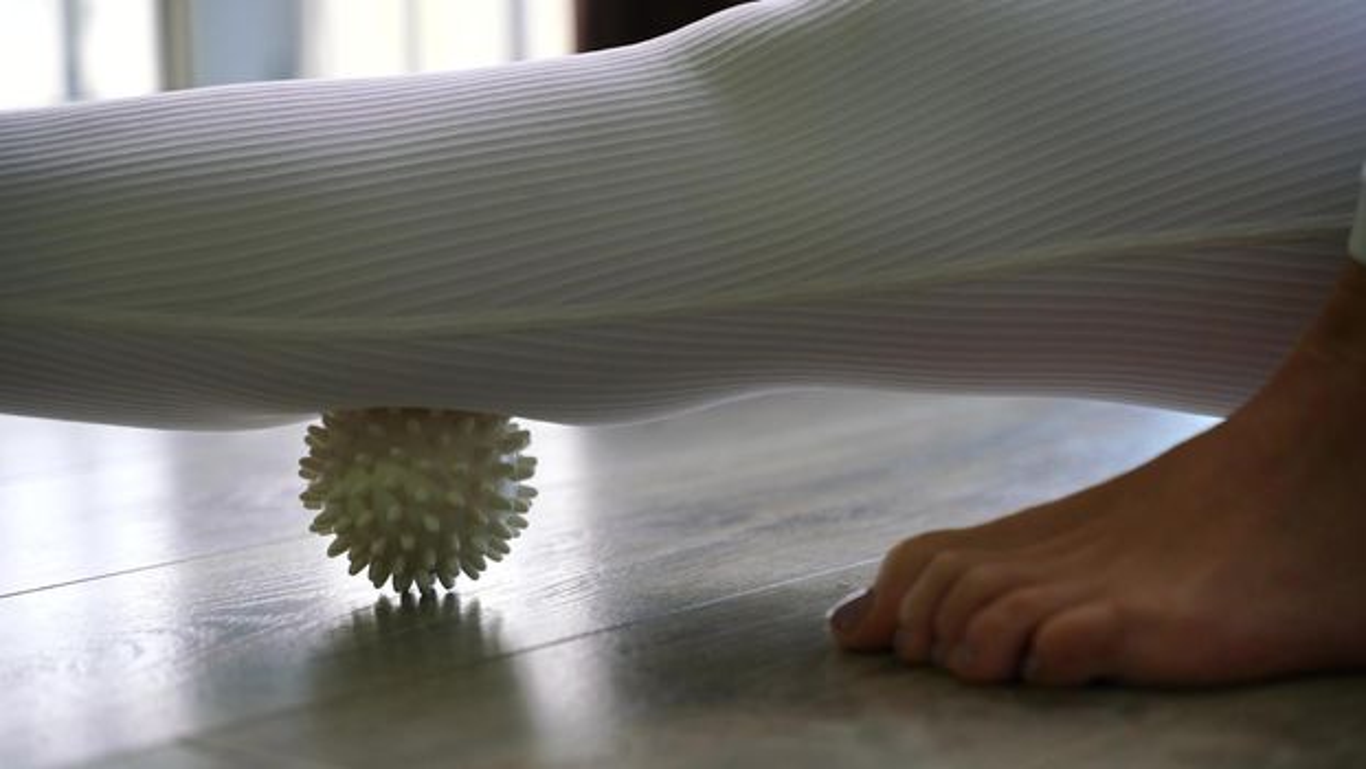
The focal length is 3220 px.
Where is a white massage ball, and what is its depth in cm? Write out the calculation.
Pixel: (418, 491)
Endpoints: (308, 484), (532, 497)
Apparent size = sqrt((532 - 308)^2 + (497 - 484)^2) = 224 px
Actual size ≈ 7.3 cm
Depth = focal length * actual size / apparent size = 3220 * 7.3 / 224 = 104.9 cm
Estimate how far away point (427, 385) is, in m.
1.01
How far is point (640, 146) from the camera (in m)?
1.01
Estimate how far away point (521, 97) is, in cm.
102.1
